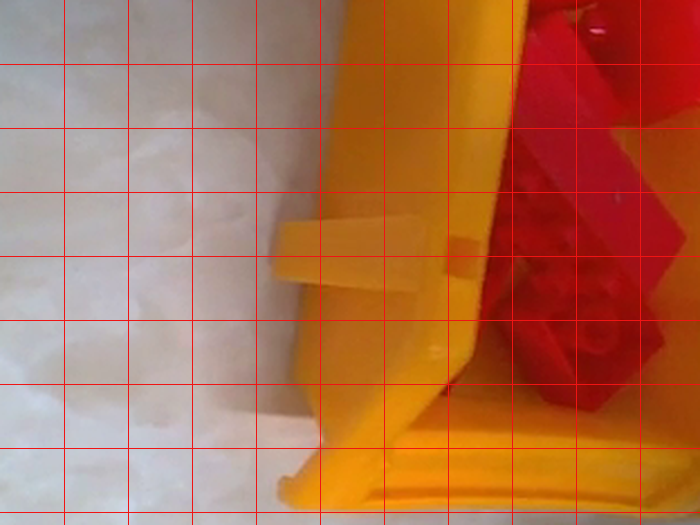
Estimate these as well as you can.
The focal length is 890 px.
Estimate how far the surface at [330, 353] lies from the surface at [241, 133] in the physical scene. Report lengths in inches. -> Approximately 2.3 inches.
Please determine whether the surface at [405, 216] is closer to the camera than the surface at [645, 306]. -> yes
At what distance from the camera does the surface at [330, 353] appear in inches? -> It's 7.8 inches away.
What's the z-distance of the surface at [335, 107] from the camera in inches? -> Approximately 8.8 inches.
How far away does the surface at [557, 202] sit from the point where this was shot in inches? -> Somewhere near 8.8 inches.
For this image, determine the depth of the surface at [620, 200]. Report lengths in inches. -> 8.5 inches.
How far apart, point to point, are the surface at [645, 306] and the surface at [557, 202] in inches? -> About 1.6 inches.
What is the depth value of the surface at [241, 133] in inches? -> It's roughly 8.5 inches from the lens.
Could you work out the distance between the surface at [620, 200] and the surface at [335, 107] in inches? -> 2.9 inches or so.
